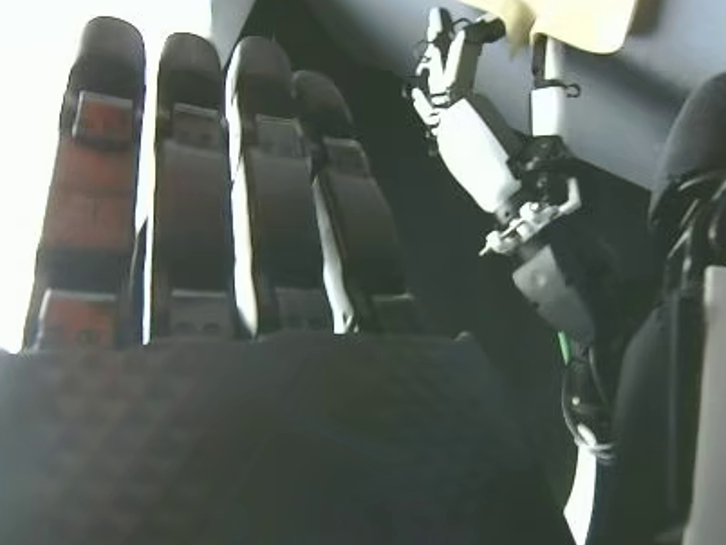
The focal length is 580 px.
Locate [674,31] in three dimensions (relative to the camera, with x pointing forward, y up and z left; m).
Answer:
(0.412, 0.177, -0.228)

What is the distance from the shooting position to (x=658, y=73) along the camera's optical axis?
1.560 feet

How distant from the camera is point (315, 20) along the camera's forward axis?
77.0cm

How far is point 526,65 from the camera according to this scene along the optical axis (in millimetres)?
591

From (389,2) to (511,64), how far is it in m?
0.146

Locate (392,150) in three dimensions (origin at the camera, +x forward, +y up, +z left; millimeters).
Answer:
(797, 166, -41)

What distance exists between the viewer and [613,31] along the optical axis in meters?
0.414

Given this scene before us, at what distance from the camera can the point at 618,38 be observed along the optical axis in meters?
0.416

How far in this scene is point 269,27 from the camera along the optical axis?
28.20 inches

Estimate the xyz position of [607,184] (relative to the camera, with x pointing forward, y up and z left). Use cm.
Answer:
(79.1, 12.3, -34.2)

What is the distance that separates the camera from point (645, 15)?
16.19 inches

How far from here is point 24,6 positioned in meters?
0.494

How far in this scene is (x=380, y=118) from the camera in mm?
805
